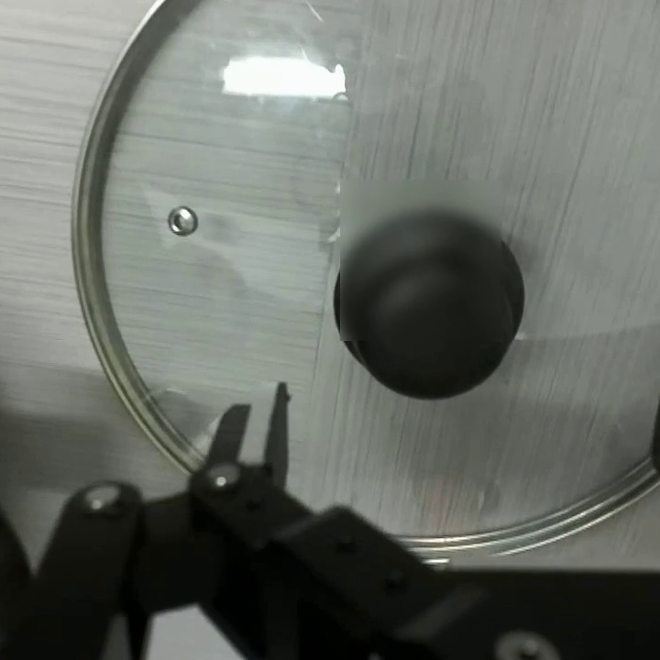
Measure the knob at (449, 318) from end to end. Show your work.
Real size ≈ 6.4 cm
Edges: (364, 233), (498, 366)
Apparent size = √((498 - 364)² + (366 - 233)²) = 189 px
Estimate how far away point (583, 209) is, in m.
0.237
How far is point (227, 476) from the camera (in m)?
0.114
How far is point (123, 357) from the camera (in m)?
0.266
